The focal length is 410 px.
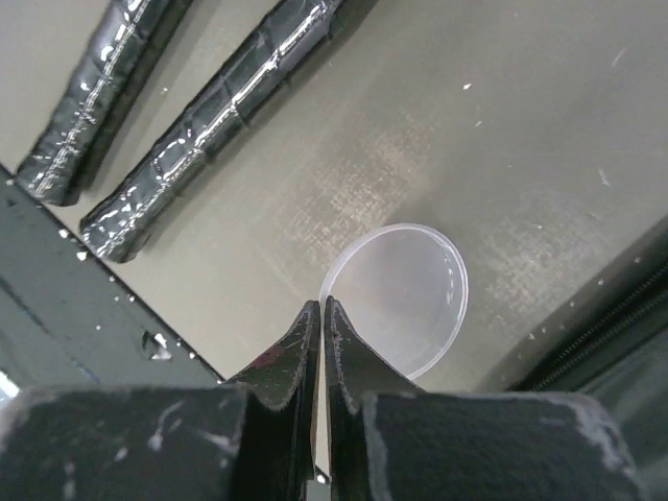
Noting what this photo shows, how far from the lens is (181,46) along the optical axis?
7.59 inches

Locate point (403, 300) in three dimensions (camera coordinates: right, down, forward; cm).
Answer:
(3.2, 2.1, 19.0)

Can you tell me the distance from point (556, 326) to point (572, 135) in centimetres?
8.0

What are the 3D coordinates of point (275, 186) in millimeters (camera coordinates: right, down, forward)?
(-28, -32, 197)

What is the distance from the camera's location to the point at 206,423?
0.032 meters

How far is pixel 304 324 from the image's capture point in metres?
0.116

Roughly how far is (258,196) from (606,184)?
15.0cm

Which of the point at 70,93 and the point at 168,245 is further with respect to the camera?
the point at 168,245

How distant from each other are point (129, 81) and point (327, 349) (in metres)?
0.165

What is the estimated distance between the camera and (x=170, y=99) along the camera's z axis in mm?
200

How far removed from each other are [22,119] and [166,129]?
0.354 feet

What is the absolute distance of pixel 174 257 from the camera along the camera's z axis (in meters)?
0.220

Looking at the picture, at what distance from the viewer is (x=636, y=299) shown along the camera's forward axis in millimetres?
159

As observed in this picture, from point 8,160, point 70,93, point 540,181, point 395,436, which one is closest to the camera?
point 395,436

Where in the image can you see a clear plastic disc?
[402, 297]

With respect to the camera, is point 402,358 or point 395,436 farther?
point 402,358

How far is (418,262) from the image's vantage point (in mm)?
185

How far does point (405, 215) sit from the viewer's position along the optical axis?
18.4 cm
